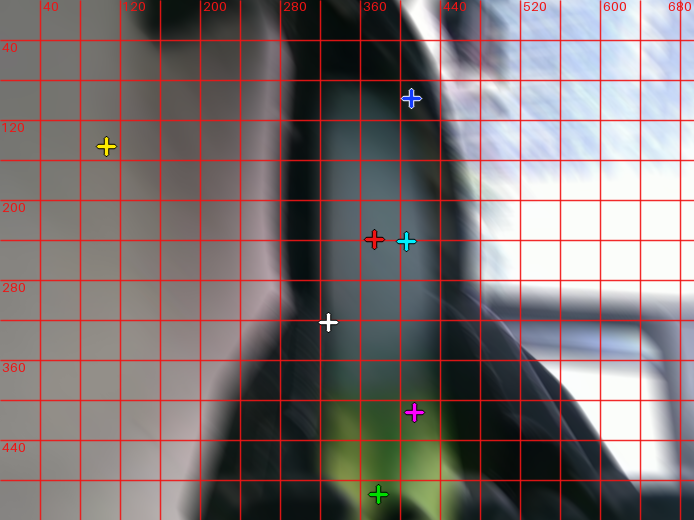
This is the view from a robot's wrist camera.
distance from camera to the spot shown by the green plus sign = 2.9 inches.
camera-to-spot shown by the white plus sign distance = 3.4 inches.
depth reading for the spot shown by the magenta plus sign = 3.1 inches.
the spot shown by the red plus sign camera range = 3.6 inches.
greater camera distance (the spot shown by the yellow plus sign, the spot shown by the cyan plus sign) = The spot shown by the yellow plus sign.
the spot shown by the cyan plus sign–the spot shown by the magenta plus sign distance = 1.4 inches.
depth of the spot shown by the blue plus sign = 3.6 inches.
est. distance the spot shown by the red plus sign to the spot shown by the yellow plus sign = 3.1 inches.
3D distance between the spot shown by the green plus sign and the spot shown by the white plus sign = 1.3 inches.
